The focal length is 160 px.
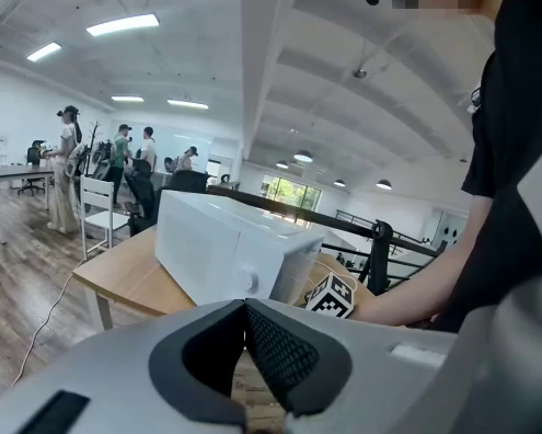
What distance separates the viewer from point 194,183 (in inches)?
44.86

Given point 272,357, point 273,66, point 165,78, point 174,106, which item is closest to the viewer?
point 272,357

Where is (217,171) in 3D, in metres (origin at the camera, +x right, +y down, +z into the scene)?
(-1.831, -1.589, 5.420)

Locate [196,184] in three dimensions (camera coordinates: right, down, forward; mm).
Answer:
(-557, -247, 1156)

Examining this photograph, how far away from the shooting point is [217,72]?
323.3cm

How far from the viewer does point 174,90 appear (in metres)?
3.83

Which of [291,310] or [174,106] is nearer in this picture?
[291,310]

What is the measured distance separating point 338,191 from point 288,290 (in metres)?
6.55

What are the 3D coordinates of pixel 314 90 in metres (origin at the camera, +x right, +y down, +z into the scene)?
(1.061, -2.805, 3.195)

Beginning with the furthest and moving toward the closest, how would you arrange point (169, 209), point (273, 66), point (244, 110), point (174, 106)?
point (174, 106) → point (273, 66) → point (244, 110) → point (169, 209)

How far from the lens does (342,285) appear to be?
318 mm

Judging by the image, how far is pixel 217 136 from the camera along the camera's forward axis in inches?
203.46

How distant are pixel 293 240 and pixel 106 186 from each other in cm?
156.8

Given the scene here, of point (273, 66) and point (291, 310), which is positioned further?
point (273, 66)

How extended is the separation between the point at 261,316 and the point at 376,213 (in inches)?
267.65

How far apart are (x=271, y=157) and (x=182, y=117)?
3.53 m

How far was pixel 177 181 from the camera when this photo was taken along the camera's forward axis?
1.05 metres

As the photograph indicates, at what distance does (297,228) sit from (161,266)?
0.46 meters

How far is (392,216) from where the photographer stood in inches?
208.95

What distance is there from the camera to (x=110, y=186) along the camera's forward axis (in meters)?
0.98

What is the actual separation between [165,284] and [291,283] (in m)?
0.36

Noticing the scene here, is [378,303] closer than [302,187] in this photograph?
Yes

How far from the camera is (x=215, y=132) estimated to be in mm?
5098
